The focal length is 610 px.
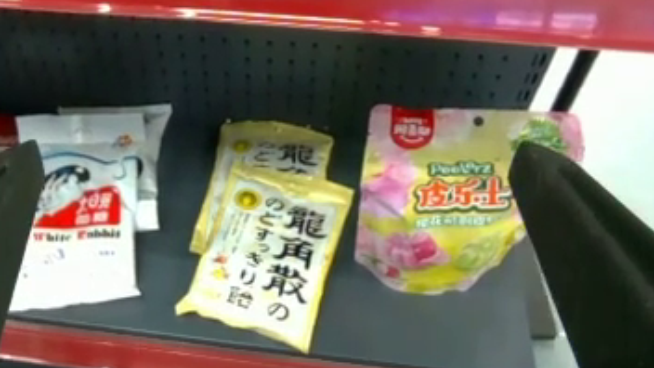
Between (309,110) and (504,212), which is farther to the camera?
(309,110)

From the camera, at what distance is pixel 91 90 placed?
73.7 cm

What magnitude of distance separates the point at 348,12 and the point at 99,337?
17.53 inches

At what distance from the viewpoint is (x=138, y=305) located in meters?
0.59

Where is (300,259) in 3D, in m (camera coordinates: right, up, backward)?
(-0.031, -0.077, -0.629)

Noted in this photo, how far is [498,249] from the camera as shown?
0.63 m

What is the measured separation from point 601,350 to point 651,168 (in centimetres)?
156.6

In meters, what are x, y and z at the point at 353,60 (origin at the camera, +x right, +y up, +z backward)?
(0.026, 0.140, -0.711)

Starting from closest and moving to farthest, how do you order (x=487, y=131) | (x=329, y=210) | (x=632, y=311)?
(x=632, y=311) < (x=487, y=131) < (x=329, y=210)

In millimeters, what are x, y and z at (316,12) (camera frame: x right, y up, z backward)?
(-6, 72, -259)

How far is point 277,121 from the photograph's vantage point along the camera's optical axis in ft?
2.50

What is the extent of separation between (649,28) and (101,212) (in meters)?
0.51

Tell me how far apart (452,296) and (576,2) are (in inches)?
17.35

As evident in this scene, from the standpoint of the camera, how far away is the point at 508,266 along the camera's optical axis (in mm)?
694

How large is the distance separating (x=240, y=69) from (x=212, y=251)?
9.10 inches

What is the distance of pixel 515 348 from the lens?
62.9 centimetres

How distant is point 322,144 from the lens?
735 mm

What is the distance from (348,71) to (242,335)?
1.064 ft

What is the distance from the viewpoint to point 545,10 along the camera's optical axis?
0.26 m

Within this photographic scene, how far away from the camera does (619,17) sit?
0.26 meters

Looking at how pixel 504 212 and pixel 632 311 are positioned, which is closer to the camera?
pixel 632 311

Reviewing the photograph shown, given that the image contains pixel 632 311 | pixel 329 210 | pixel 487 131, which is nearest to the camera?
pixel 632 311
